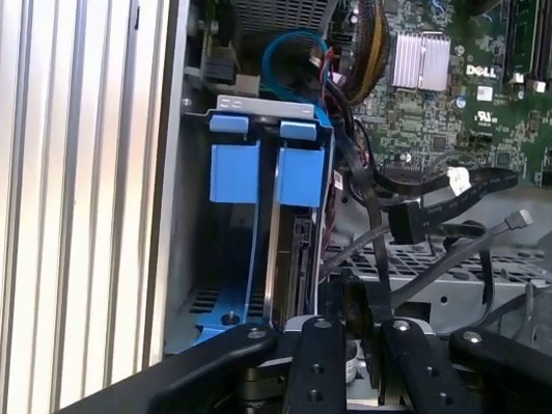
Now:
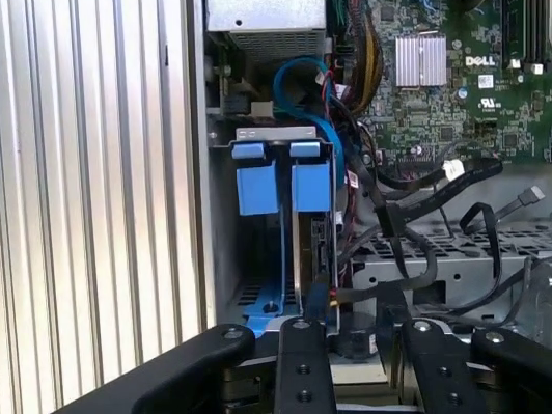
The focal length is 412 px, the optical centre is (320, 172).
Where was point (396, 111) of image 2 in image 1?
[389, 113]
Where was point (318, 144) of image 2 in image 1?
[314, 126]
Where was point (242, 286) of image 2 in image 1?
[195, 290]
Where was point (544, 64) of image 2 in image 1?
[547, 83]
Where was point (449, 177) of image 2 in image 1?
[453, 186]
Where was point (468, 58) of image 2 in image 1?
[469, 67]
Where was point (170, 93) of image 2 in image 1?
[136, 61]
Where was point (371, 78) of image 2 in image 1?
[374, 67]
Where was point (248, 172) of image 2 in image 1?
[226, 150]
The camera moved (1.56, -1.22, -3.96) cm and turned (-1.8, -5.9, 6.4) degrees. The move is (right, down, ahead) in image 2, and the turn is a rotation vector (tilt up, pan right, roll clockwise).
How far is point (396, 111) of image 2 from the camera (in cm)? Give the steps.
In image 1: (389, 113)
Lens distortion: small
Corrected for the turn = (389, 113) rotated by (1.8, 5.9, -6.4) degrees = (426, 88)
Disparity in x = 426 - 396 = 30 px
Pixels from centre = 426 - 320 = 106 px
Depth = (focal length * move right - pixels from centre * move ahead) / disparity = (412 * 1.56 - 106 * (-3.96)) / 30 = (642.72 - (-419.76)) / 30 = 1062.48 / 30 = 35.4 cm
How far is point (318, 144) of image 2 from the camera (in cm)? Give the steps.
In image 1: (314, 126)
Lens distortion: small
Corrected for the turn = (314, 126) rotated by (1.8, 5.9, -6.4) degrees = (351, 111)
Disparity in x = 351 - 318 = 33 px
Pixels from centre = 351 - 320 = 31 px
Depth = (focal length * move right - pixels from centre * move ahead) / disparity = (412 * 1.56 - 31 * (-3.96)) / 33 = (642.72 - (-122.76)) / 33 = 765.48 / 33 = 23.2 cm
